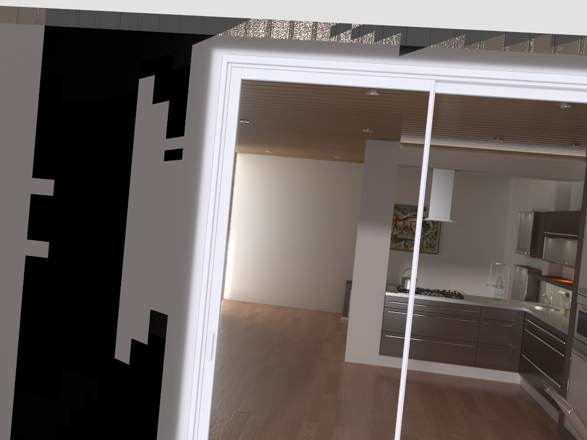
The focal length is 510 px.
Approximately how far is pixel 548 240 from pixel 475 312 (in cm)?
123

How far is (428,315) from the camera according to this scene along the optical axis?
5969mm

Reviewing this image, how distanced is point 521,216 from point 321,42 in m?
5.35

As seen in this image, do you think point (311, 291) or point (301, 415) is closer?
point (301, 415)

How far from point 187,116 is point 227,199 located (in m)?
0.51

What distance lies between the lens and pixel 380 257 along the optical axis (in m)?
6.11

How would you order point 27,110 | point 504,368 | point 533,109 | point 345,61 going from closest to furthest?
1. point 345,61
2. point 27,110
3. point 533,109
4. point 504,368

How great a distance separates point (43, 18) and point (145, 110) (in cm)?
82

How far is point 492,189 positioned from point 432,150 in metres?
3.27

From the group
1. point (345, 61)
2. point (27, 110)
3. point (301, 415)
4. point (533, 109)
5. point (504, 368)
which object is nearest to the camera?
point (345, 61)

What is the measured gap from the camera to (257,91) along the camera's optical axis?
409cm

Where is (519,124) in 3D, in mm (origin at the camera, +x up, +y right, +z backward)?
(827, 1959, -4404)

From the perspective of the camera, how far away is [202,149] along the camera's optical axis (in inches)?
111

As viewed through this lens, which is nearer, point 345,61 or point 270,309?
point 345,61

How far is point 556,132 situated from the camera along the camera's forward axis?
4.58 m

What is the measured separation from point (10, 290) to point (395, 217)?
273 inches

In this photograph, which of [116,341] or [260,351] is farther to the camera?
[260,351]

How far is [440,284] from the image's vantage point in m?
8.89

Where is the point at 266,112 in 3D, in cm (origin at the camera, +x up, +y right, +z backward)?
(105, -26, -495)

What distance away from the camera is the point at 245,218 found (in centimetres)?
929

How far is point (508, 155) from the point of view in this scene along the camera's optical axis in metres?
5.94

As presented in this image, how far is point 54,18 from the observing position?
114 inches

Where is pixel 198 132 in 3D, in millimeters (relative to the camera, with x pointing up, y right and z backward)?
(484, -528, -2812)
